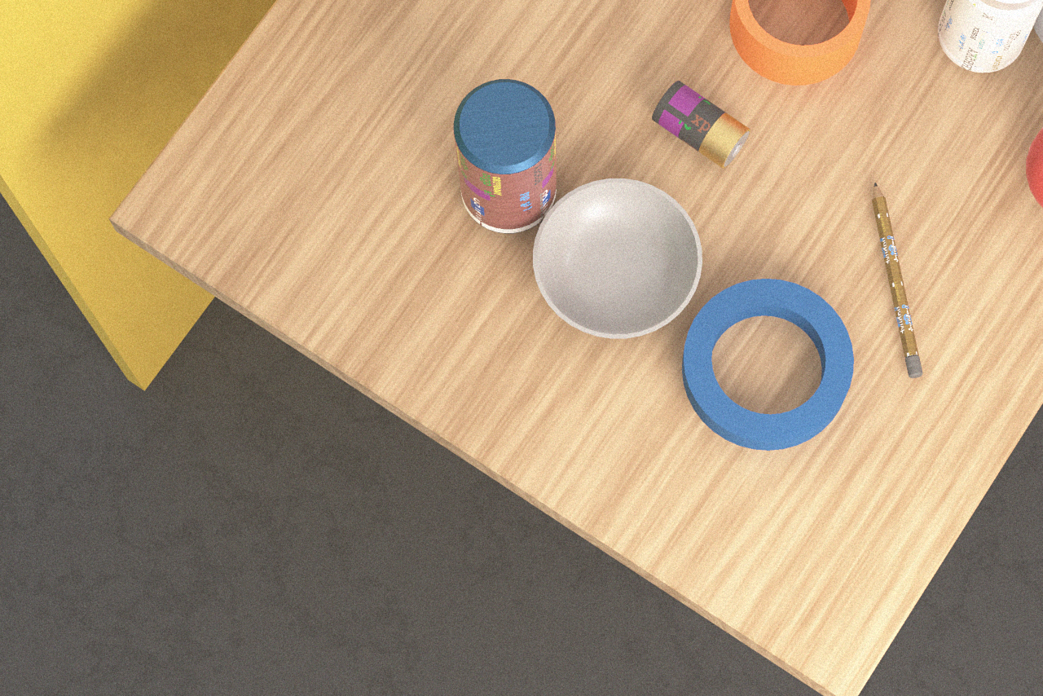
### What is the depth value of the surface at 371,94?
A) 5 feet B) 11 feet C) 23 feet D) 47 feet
A)

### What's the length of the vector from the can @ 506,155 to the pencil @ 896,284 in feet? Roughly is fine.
1 foot

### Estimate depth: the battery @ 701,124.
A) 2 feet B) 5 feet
B)

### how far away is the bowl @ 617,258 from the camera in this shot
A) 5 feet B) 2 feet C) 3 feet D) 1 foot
A)

